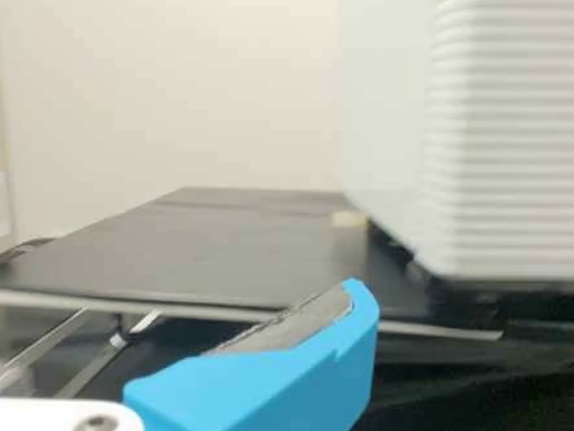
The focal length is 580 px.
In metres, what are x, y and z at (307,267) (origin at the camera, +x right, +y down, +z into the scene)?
(0.017, 0.043, 0.477)

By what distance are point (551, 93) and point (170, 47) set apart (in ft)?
2.676

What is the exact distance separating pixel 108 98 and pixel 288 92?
324 mm

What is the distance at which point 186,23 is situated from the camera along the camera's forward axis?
989 millimetres

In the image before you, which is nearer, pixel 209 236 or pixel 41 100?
pixel 209 236

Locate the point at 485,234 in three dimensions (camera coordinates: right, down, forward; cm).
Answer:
(10.4, 1.0, 30.7)

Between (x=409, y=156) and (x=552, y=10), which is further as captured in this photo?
(x=409, y=156)

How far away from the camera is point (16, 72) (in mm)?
1056

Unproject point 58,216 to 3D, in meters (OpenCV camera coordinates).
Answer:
(-0.433, 0.001, 1.099)

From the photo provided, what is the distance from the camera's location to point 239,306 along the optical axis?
39.3 centimetres

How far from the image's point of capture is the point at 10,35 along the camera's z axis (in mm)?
1043

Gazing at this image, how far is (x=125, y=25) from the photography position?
3.301ft

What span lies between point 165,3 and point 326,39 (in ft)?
0.922

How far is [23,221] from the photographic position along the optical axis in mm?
1113

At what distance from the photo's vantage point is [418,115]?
345 mm

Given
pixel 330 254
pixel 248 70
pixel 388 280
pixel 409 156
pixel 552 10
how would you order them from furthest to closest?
pixel 248 70, pixel 330 254, pixel 388 280, pixel 409 156, pixel 552 10

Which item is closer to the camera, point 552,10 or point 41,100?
point 552,10

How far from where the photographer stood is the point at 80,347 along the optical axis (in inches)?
26.36

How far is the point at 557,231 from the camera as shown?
30.6 cm

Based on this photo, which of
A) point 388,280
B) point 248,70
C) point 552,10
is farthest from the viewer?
point 248,70

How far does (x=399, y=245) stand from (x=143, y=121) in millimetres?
633

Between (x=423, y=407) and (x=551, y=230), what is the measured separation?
1.115ft

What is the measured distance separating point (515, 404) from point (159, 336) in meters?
0.405
